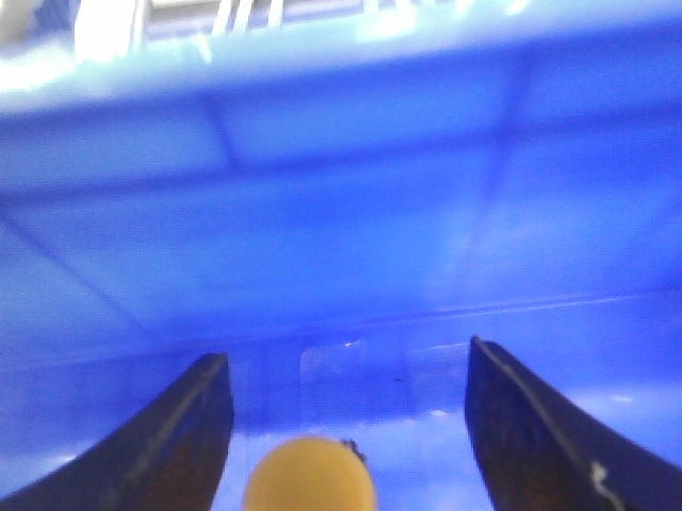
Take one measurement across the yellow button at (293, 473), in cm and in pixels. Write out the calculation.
True span ~ 3.7 cm
Edges: (253, 473), (368, 473)
Span in the image = 368 - 253 = 115 px
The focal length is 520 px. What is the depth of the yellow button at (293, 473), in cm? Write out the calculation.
Distance = focal length * true span / span in the image = 520 * 3.7 / 115 = 16.7 cm
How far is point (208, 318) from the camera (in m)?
0.222
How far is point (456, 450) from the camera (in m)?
0.228
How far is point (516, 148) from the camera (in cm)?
14.3
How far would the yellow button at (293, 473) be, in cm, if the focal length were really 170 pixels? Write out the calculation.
Distance = focal length * true span / span in the image = 170 * 3.7 / 115 = 5.5 cm
